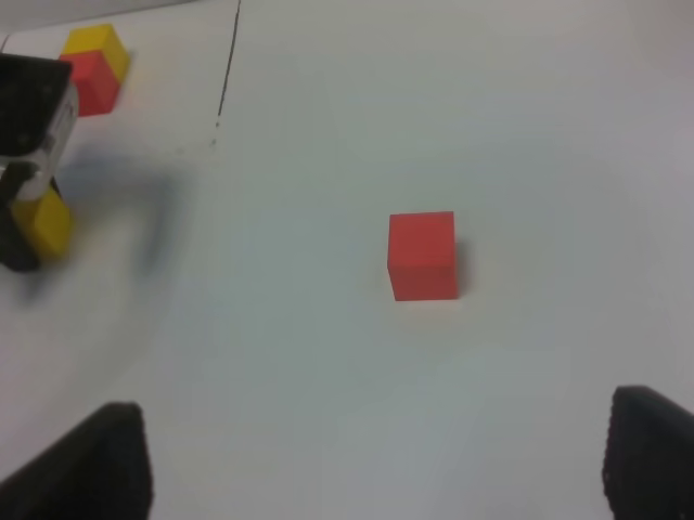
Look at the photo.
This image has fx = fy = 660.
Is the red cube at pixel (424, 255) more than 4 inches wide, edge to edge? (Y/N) N
